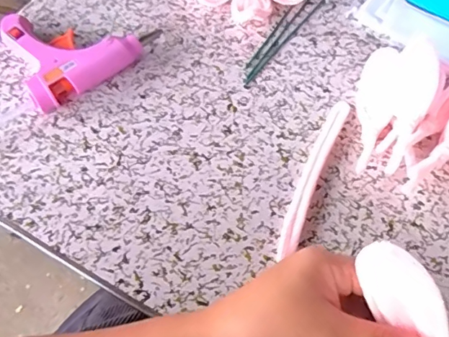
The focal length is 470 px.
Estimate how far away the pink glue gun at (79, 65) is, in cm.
42.5
